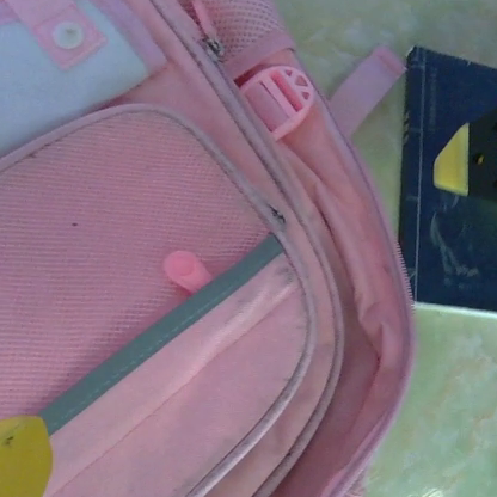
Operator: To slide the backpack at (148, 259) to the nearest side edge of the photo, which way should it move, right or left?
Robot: Left.
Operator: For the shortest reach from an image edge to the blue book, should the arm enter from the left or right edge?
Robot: Right.
